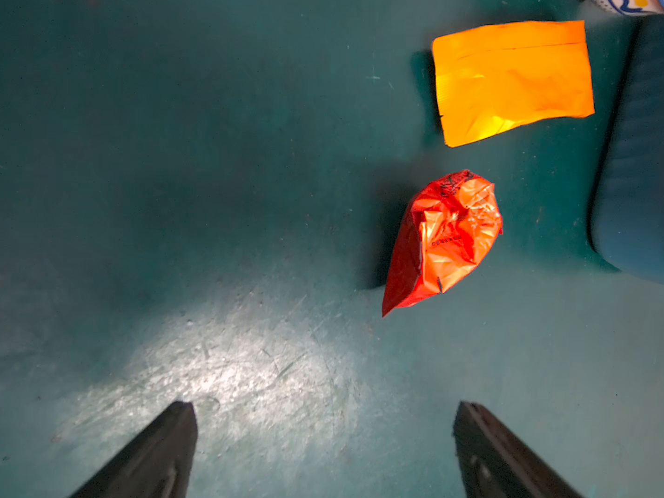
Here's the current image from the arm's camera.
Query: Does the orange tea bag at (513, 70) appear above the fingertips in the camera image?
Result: yes
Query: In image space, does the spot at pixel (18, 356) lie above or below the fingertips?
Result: above
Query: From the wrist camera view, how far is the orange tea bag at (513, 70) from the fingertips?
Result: around 19.8 cm
